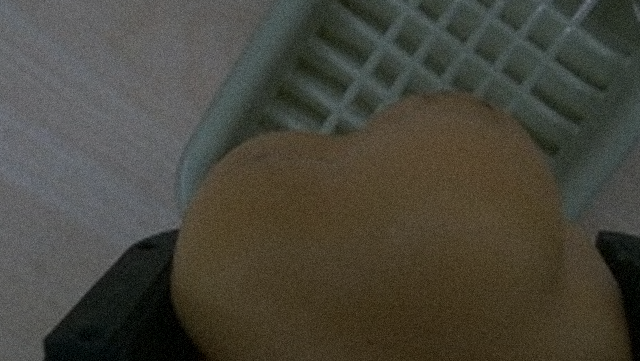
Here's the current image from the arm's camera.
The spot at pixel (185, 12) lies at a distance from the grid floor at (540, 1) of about 9.5 cm.
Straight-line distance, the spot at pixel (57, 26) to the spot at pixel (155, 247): 11.2 cm.
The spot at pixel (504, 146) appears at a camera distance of 7.1 cm.
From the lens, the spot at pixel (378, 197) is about 6.9 cm away.
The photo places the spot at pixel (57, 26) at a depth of 17.9 cm.
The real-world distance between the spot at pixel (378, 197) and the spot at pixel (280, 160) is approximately 1.5 cm.
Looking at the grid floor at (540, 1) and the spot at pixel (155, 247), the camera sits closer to the spot at pixel (155, 247).
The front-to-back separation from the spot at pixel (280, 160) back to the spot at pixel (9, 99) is 10.5 cm.
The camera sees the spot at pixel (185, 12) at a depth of 17.5 cm.
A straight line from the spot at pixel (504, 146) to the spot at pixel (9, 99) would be 15.9 cm long.
